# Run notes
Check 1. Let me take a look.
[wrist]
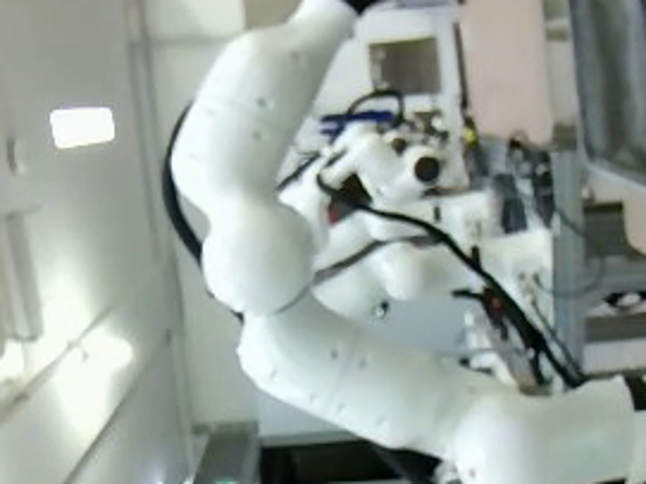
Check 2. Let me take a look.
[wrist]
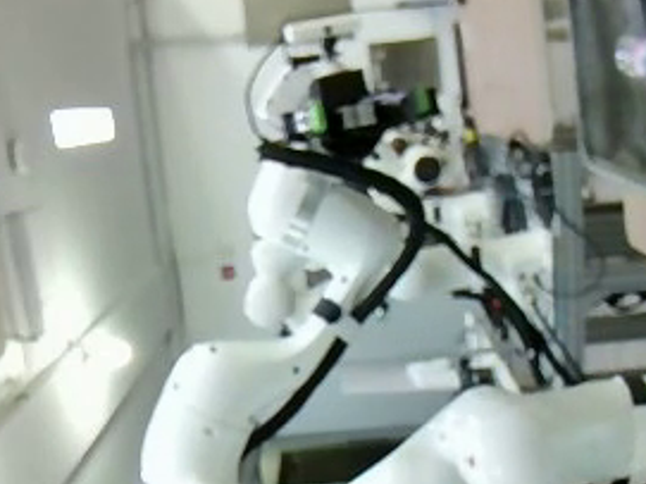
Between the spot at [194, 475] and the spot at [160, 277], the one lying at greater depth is the spot at [160, 277].
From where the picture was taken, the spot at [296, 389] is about 98 cm away.
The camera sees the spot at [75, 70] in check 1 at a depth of 458 cm.
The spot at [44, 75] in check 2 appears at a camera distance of 412 cm.
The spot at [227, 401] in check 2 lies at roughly 94 cm from the camera.
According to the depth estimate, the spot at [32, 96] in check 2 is 394 cm from the camera.
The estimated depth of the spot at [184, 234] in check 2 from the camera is 629 cm.
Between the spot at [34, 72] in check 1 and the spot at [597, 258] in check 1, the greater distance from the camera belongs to the spot at [34, 72] in check 1.
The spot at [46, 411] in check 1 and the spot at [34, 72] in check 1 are 161 cm apart.
